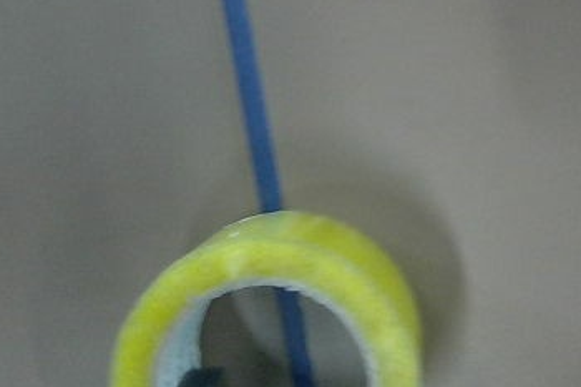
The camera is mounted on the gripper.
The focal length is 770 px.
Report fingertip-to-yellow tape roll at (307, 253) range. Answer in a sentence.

The distance from the fingertips to the yellow tape roll at (307, 253) is 119mm.

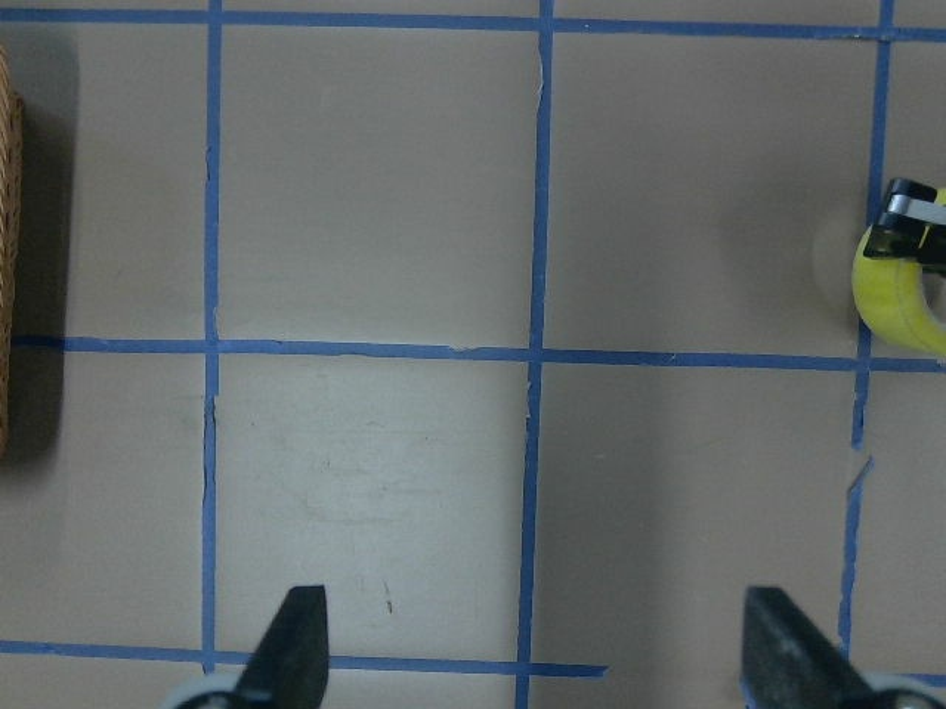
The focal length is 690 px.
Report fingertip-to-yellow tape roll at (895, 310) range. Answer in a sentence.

The distance from the fingertips to the yellow tape roll at (895, 310) is 413mm.

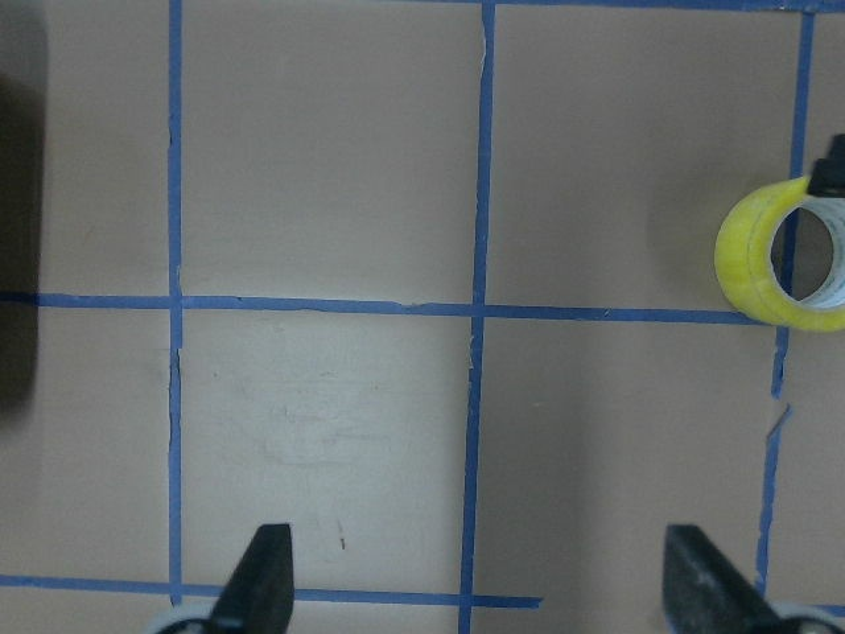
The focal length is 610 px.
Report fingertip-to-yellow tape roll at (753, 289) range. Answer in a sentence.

The distance from the fingertips to the yellow tape roll at (753, 289) is 368mm.

